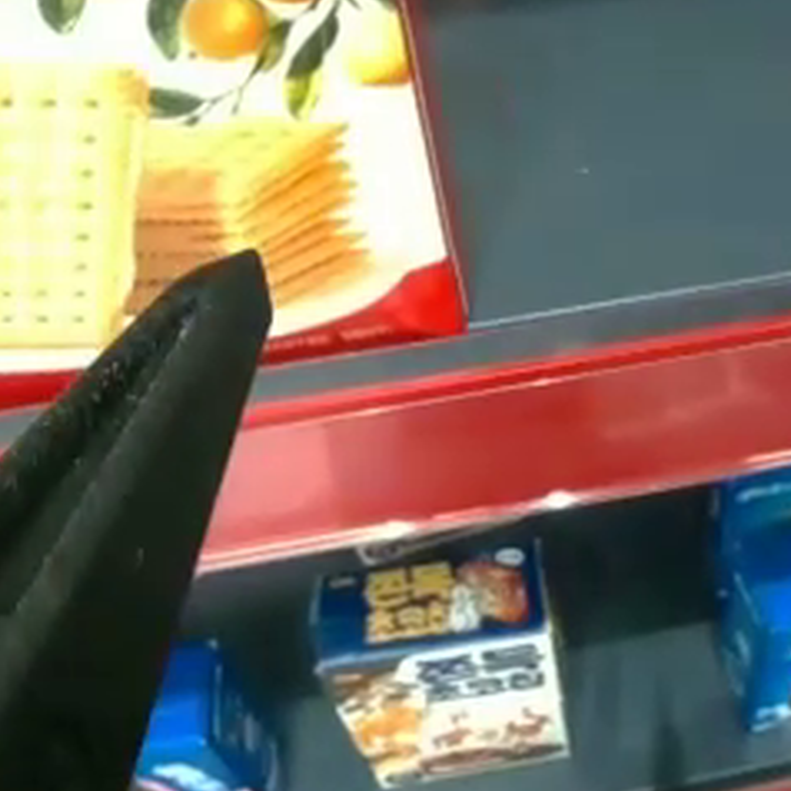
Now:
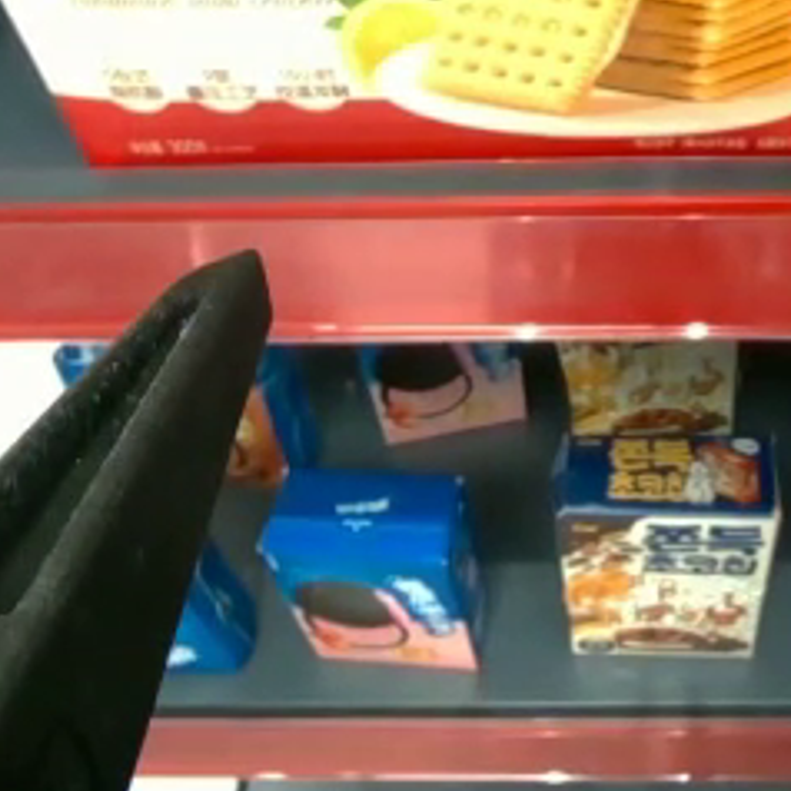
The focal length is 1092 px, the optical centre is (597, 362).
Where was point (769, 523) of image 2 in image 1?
[542, 637]
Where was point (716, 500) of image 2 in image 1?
[482, 623]
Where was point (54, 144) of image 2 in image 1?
out of view
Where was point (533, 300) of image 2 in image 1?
hidden
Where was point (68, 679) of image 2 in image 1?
on the gripper
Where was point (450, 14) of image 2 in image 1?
out of view
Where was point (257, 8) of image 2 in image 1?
out of view
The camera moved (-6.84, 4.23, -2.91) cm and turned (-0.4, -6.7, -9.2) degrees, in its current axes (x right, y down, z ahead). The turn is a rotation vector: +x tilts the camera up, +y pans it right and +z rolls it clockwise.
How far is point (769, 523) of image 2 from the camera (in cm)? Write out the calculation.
Same point in image 1: (542, 637)
Lens distortion: small
With the camera's turn undone = (542, 637) rotated by (0.4, 6.7, 9.2) degrees = (627, 626)
Disparity in x = 627 - 769 = -142 px
Pixels from centre = 627 - 597 = 30 px
Depth = (focal length × move right - pixels from centre × move ahead) / disparity = (1092 × (-6.84) - 30 × (-2.91)) / (-142) = (-7469.28 - (-87.3)) / (-142) = -7381.98 / (-142) = 52.0 cm
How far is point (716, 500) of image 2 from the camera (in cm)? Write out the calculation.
Same point in image 1: (482, 623)
Lens distortion: small
With the camera's turn undone = (482, 623) rotated by (0.4, 6.7, 9.2) degrees = (570, 602)
Disparity in x = 570 - 716 = -146 px
Pixels from centre = 570 - 597 = -27 px
Depth = (focal length × move right - pixels from centre × move ahead) / disparity = (1092 × (-6.84) - (-27) × (-2.91)) / (-146) = (-7469.28 - 78.57) / (-146) = -7547.85 / (-146) = 51.7 cm
